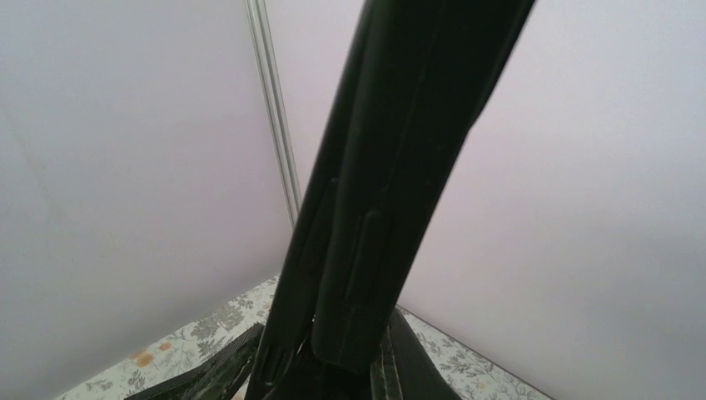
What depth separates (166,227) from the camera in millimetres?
723

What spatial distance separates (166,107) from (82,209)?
0.765ft

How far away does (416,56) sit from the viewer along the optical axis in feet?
0.138

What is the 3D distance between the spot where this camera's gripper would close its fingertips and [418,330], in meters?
0.618

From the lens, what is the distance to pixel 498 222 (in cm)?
48.8

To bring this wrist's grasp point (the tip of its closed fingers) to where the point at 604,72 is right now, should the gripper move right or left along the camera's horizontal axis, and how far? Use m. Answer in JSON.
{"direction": "right", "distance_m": 0.236}

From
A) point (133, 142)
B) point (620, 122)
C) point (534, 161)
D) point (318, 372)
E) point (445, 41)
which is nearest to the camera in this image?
point (445, 41)

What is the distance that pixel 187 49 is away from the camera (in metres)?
0.663

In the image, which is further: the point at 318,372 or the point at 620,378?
the point at 620,378

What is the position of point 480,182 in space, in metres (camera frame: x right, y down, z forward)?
(0.171, -0.028, 0.483)

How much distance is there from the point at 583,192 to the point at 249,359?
1.376 feet

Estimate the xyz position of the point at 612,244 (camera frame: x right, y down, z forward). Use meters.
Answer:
(0.282, 0.045, 0.387)

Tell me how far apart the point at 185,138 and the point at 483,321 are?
642 mm

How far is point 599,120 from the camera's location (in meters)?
0.354

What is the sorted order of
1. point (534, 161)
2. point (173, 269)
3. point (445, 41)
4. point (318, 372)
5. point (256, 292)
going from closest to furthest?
1. point (445, 41)
2. point (318, 372)
3. point (534, 161)
4. point (173, 269)
5. point (256, 292)

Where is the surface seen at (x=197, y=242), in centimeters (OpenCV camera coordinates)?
(-34.1, 8.4, 77.5)

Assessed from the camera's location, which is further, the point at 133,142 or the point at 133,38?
the point at 133,142

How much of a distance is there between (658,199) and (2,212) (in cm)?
86.9

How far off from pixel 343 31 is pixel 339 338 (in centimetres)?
59.0

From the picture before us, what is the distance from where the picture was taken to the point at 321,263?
0.198ft

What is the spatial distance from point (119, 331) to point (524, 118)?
2.679 feet

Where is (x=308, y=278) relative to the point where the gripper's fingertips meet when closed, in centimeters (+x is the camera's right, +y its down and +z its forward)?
(-1.0, -2.1, -3.3)

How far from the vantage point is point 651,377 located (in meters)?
0.409

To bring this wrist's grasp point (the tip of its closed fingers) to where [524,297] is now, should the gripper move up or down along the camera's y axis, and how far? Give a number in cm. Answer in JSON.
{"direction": "down", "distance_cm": 9.8}

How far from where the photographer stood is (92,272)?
2.150ft

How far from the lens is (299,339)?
6.9cm

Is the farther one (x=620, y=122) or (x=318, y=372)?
(x=620, y=122)
